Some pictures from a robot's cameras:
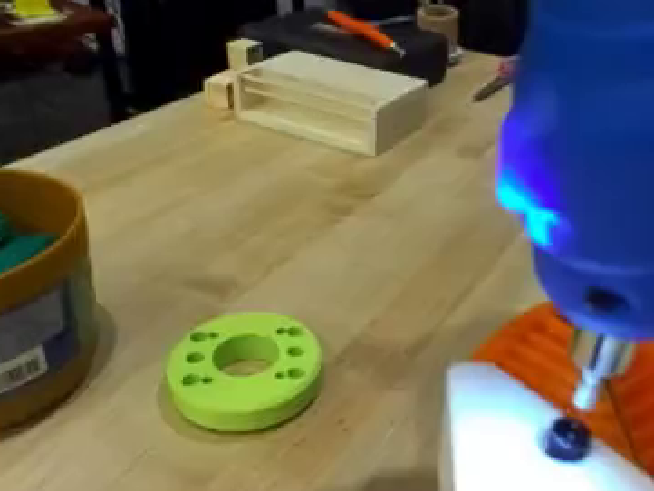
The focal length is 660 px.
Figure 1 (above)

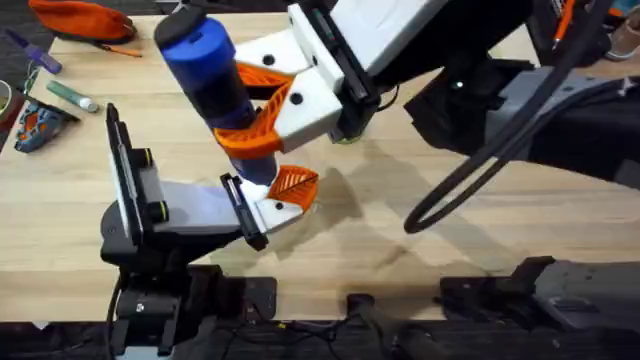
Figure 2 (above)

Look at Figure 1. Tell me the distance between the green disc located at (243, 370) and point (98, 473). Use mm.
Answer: 95 millimetres
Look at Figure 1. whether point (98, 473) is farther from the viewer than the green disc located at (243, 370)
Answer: no
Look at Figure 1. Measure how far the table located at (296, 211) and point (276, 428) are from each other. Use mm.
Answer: 250 millimetres
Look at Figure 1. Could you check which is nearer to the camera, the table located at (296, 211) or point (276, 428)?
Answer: point (276, 428)
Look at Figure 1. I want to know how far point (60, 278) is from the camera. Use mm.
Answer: 356 millimetres
